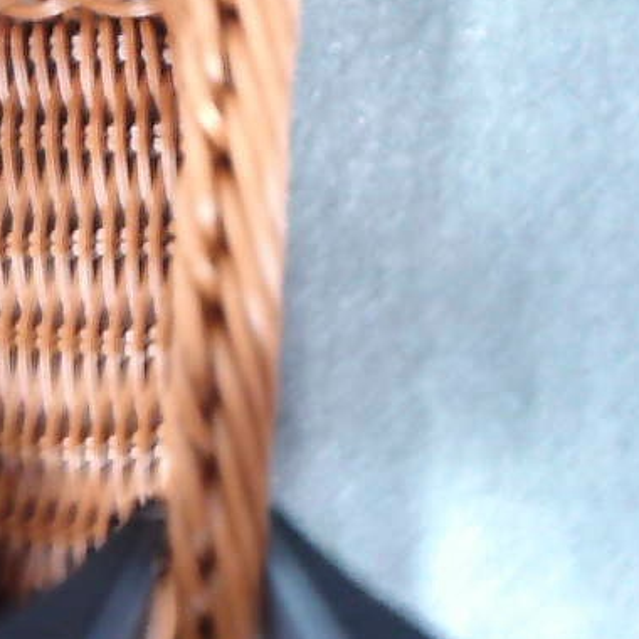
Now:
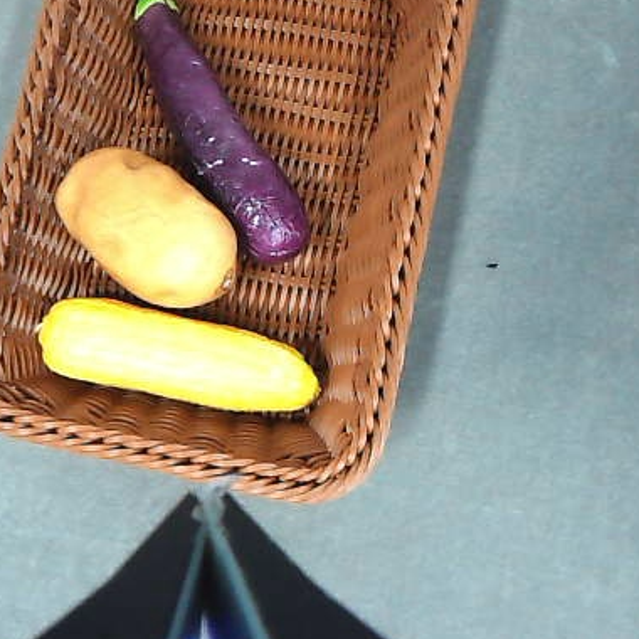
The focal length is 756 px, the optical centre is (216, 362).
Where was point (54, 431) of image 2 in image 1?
out of view
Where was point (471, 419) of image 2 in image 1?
out of view
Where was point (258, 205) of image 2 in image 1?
out of view
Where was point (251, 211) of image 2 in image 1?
out of view
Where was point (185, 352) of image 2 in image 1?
out of view
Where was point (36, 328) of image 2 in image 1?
out of view
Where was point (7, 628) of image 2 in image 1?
out of view
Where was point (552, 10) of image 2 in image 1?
out of view
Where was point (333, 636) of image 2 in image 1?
on the gripper
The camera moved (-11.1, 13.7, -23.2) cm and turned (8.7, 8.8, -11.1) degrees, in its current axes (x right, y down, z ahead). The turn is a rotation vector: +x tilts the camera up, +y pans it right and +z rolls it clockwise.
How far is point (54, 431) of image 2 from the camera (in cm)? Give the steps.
Match in image 1: out of view, so can't triangulate
Depth by eye: about 32.9 cm
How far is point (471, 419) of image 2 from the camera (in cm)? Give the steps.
Match in image 1: out of view, so can't triangulate
Depth by eye: about 37.3 cm
